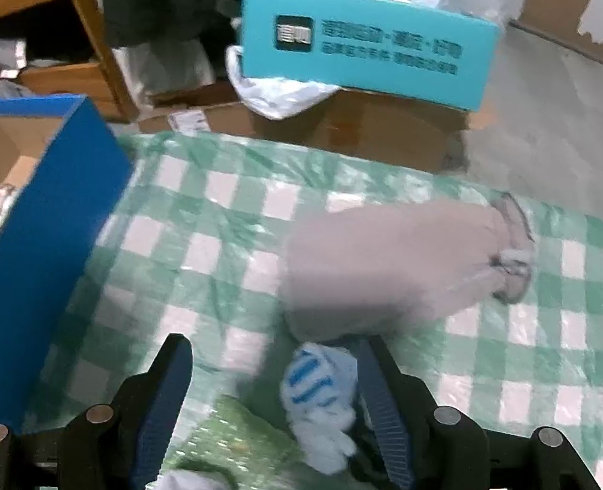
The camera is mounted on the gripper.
quick q: the surface at [65, 400] under 10 cm from the cam?
a: Yes
b: No
Answer:
b
quick check: the surface at [331, 283] or the surface at [483, 125] closer to cam?
a: the surface at [331, 283]
b: the surface at [483, 125]
Answer:
a
For my depth test, please say which of the surface at [434, 438] and the surface at [141, 293] is the farther object.
a: the surface at [141, 293]
b: the surface at [434, 438]
Answer:
a
What's the z-distance of the surface at [217, 273] from the camera?
a: 47.3 cm
b: 30.8 cm
Answer:
b
I want to know how far the surface at [224, 396] is from the camera.
a: 26.2 cm
b: 8.7 cm
c: 15.0 cm
d: 45.5 cm
Answer:
a
Now find how far the surface at [434, 438] is from the surface at [483, 125].
a: 62.0 cm
b: 98.0 cm
Answer:
a
